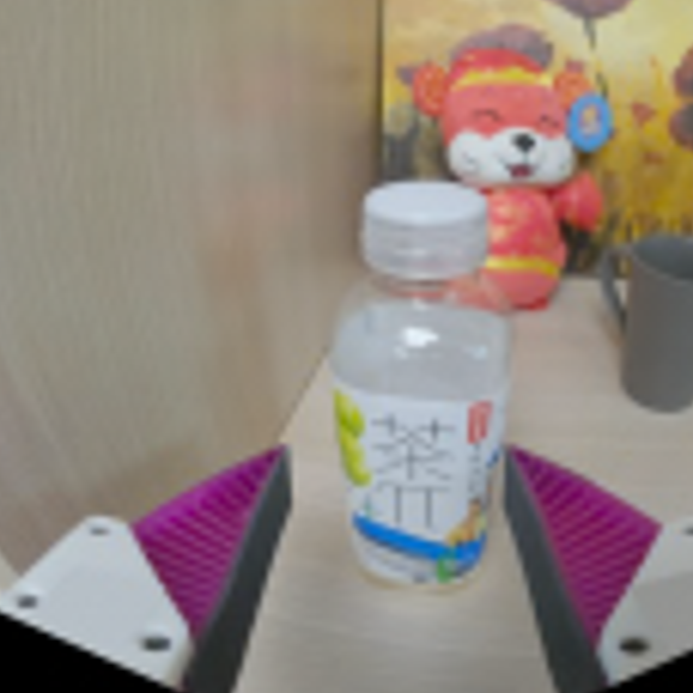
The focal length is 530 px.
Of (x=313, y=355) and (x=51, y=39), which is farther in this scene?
(x=313, y=355)

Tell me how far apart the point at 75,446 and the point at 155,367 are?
5.3 centimetres

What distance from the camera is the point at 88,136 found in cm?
14.7

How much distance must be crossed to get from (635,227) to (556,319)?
134 mm

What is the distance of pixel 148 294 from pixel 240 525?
4.34 inches

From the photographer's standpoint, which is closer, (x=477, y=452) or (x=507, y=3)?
(x=477, y=452)

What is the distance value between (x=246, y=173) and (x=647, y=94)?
0.403 metres

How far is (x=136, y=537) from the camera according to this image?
108 mm

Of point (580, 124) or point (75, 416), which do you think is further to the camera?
point (580, 124)

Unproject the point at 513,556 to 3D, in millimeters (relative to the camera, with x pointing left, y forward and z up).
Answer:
(-82, 250, -111)

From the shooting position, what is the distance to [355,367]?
172mm

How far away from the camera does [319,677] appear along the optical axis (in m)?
0.200

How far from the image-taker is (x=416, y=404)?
0.167 meters

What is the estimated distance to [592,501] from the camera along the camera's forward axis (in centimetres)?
11.8

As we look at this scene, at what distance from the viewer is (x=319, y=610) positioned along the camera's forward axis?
23.2 centimetres

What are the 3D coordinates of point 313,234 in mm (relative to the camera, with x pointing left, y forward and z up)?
(24, 370, 79)

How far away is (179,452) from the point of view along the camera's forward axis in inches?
9.01

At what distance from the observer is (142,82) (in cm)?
16.6

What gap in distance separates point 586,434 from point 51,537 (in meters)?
0.303

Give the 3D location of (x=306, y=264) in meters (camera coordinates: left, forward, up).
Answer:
(0.028, 0.365, 0.056)

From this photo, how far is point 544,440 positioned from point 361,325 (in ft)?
0.659

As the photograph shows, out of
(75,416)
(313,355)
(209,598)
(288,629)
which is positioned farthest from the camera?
(313,355)

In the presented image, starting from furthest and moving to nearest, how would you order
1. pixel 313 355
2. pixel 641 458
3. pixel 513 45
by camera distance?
pixel 513 45, pixel 313 355, pixel 641 458
